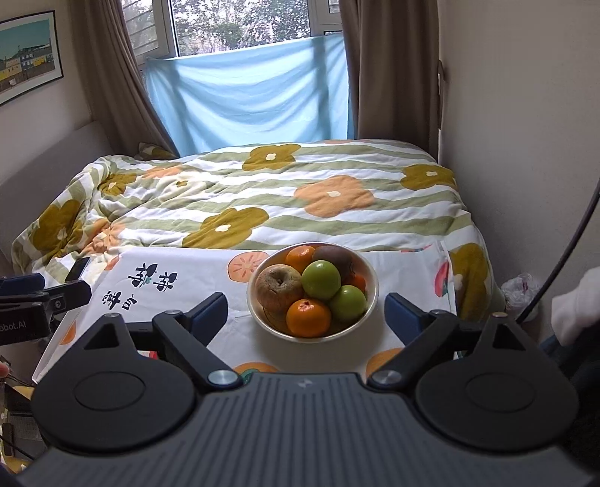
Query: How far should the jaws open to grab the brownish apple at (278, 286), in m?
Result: About 0.072 m, judging by the image.
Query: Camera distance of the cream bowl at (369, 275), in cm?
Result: Estimated at 43.2 cm.
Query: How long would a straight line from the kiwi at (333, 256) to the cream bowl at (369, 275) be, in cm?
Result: I'd say 6.6 cm.
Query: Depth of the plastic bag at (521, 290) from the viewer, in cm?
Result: The depth is 65.9 cm.
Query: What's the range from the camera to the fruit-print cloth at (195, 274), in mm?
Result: That's 512 mm.
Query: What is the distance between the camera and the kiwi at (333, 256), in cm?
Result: Depth: 43.0 cm.
